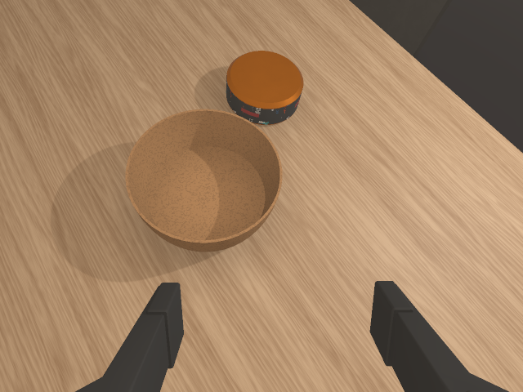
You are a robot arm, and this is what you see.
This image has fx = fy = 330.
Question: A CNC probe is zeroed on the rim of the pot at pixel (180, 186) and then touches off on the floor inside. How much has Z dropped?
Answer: 1.8 inches.

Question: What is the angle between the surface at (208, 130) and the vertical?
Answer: 10 degrees.

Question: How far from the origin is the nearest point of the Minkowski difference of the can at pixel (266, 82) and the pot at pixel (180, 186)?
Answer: 1.5 inches.

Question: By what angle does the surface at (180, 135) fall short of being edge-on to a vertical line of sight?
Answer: 10 degrees.

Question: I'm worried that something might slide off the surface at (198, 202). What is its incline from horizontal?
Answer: 0 degrees.

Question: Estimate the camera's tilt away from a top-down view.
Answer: 27 degrees.

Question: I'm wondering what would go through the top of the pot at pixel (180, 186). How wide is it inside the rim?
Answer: 4.9 inches.

